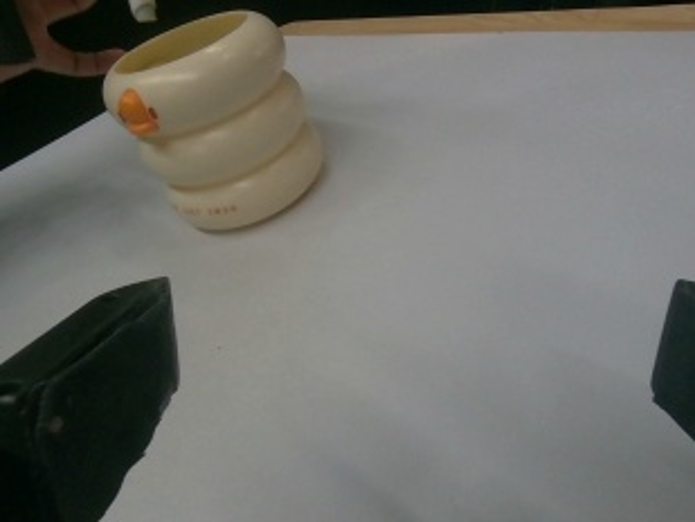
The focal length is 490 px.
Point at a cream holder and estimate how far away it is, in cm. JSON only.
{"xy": [203, 95], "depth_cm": 23.7}
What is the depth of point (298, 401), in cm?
19.3
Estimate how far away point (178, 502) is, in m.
0.175
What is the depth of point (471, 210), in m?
0.249
